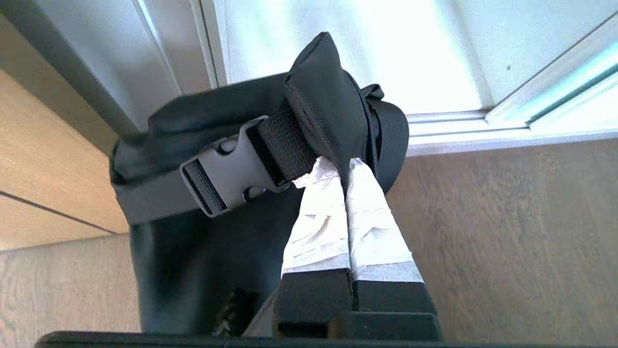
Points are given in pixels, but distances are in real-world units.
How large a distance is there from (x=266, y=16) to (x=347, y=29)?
0.805 ft

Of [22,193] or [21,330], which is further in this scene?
[21,330]

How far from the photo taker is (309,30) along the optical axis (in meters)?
0.935

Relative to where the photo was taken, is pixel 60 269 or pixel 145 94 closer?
pixel 145 94

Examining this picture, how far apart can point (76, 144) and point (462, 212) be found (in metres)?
0.889

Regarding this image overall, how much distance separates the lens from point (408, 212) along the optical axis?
86.0 centimetres

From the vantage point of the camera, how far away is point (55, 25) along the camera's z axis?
0.950 ft

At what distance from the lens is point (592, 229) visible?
94.0 cm

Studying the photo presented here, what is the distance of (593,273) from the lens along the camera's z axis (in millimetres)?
885

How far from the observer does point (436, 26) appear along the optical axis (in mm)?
1033

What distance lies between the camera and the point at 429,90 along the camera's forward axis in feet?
3.061

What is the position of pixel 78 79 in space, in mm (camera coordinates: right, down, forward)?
(-256, -110, 352)

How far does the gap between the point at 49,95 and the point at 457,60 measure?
1051mm

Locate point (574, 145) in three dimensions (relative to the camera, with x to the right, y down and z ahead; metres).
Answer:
(0.886, -0.109, 1.043)

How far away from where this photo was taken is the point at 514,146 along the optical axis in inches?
37.61

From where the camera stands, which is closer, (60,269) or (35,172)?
(35,172)

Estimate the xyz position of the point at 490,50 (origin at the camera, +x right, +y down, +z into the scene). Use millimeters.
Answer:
(523, -367, 903)

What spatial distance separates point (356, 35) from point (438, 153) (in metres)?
0.435

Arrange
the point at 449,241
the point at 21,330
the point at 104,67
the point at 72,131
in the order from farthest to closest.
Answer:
the point at 449,241
the point at 21,330
the point at 104,67
the point at 72,131

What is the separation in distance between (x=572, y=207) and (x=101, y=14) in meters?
1.221

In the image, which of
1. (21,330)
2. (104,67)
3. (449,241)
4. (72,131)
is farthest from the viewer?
(449,241)

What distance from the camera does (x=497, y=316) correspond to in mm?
794

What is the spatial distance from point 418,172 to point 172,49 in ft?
2.426
